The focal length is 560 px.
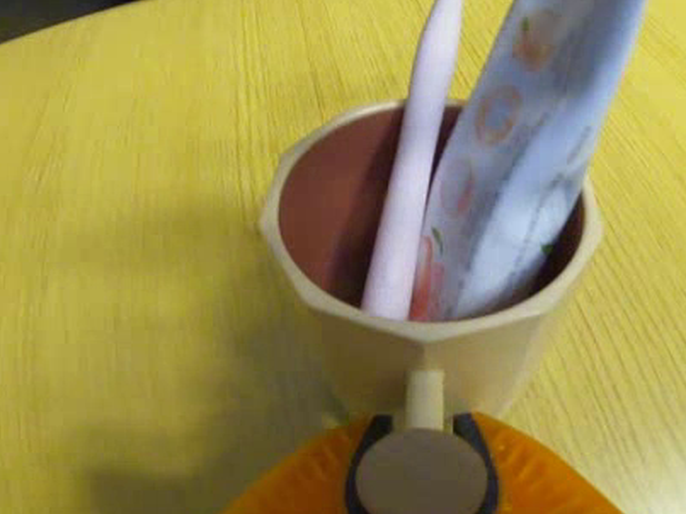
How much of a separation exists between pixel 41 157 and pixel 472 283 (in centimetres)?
24.9

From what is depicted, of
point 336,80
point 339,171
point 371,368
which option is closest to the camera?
point 371,368

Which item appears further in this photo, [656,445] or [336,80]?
[336,80]

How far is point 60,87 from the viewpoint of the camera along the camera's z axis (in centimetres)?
29.9

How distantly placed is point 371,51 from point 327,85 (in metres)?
0.039

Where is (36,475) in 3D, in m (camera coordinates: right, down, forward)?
(-0.128, 0.105, 0.181)

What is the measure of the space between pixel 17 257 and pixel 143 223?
0.237 feet

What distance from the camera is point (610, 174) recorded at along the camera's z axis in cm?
22.9

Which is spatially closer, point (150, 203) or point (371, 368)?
point (371, 368)

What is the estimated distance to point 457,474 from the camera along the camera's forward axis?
0.330 ft

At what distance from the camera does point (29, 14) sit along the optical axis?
0.311m

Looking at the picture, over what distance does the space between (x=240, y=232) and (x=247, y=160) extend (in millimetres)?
45

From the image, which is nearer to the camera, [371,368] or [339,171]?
[371,368]

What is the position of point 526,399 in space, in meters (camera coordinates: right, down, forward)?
(0.064, 0.061, 0.185)

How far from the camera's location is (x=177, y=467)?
7.21 inches

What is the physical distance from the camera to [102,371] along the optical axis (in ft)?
0.669

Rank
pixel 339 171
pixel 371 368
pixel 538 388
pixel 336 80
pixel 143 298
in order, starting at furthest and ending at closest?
pixel 336 80
pixel 143 298
pixel 538 388
pixel 339 171
pixel 371 368

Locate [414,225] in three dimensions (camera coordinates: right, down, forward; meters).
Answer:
(0.020, -0.010, 0.149)

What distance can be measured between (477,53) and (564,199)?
19.6 centimetres

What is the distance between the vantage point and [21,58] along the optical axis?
1.059 feet

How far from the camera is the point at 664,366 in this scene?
0.181 meters

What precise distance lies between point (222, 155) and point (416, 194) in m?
0.138

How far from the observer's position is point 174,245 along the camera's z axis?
232mm
